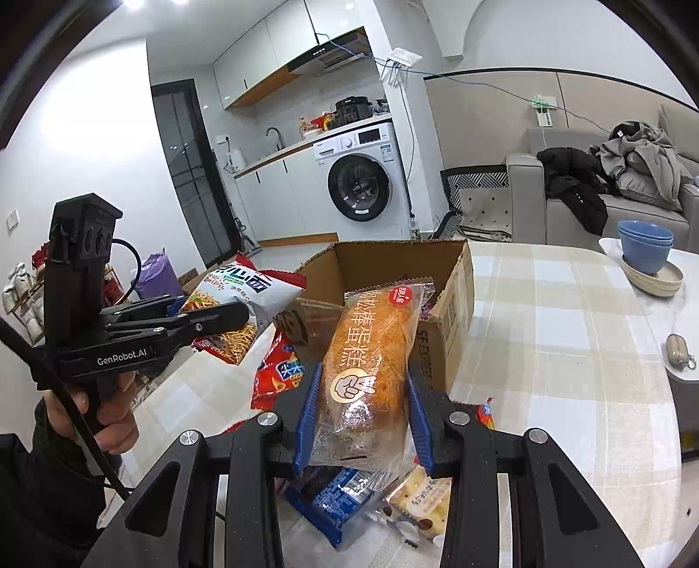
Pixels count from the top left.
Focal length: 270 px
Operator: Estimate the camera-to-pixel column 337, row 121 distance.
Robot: Around 8.3 ft.
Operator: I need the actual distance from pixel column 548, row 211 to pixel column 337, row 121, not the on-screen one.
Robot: Somewhere around 8.0 ft.
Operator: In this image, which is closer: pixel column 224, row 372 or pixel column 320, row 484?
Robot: I'd say pixel column 320, row 484.
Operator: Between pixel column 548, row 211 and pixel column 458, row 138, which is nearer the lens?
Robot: Pixel column 548, row 211 is closest.
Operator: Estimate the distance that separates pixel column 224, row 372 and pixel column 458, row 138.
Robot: Close to 10.0 ft.
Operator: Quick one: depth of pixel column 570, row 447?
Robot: Its depth is about 0.5 ft.
